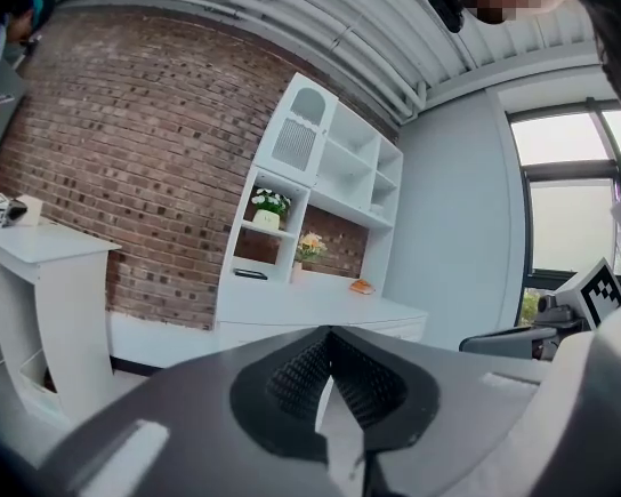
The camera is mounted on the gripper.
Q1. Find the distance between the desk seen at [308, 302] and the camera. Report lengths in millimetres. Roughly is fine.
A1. 661 mm.

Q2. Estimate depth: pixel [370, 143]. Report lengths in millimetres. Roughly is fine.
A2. 1121 mm.

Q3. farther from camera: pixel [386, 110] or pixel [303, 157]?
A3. Pixel [386, 110].

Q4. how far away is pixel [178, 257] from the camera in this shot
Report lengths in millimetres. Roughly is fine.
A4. 837 mm.

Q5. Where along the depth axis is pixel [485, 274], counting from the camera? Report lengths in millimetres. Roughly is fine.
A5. 773 mm.

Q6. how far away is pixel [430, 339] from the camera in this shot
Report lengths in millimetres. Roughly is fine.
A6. 977 mm.

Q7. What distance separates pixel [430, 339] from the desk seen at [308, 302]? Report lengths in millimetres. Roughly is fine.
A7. 1016 mm.

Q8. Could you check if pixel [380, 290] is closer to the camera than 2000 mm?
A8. Yes.

